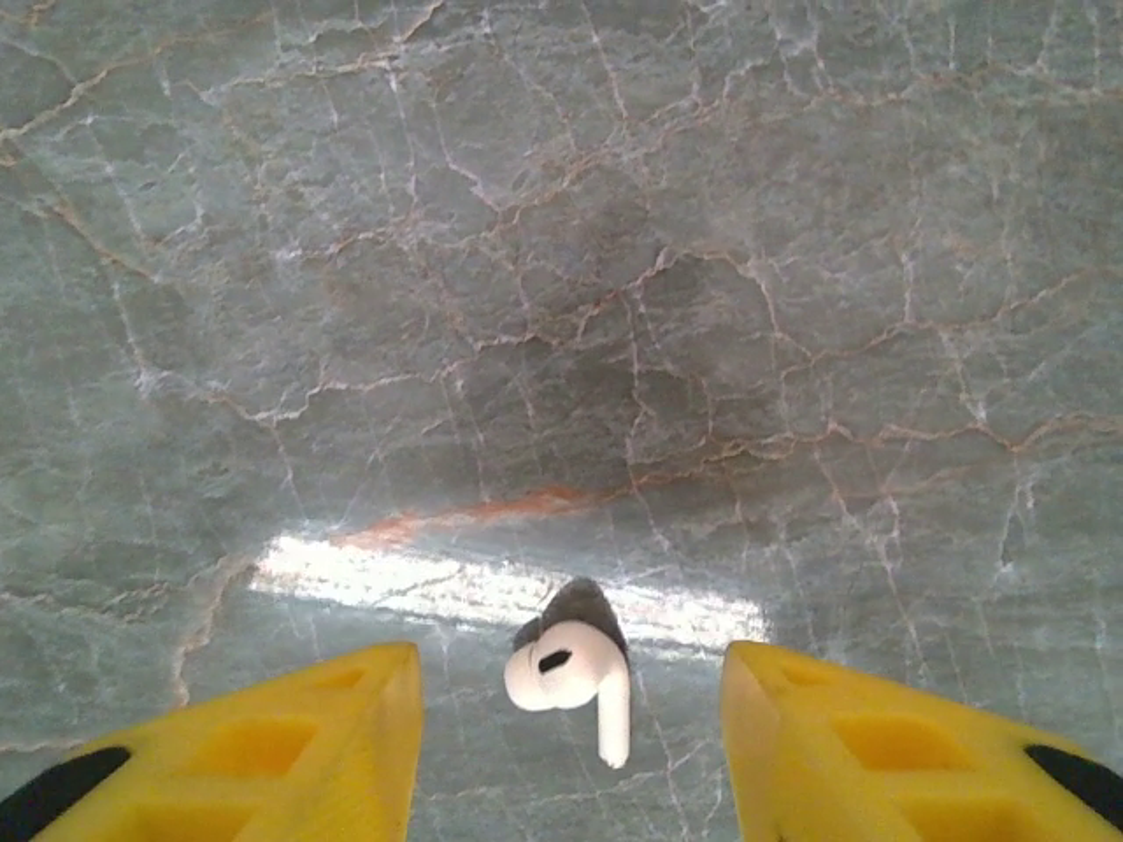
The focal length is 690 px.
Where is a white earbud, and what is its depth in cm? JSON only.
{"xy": [574, 665], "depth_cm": 12.5}
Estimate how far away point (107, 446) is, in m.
0.14
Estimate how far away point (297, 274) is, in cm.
12.8
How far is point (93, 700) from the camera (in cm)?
15.2
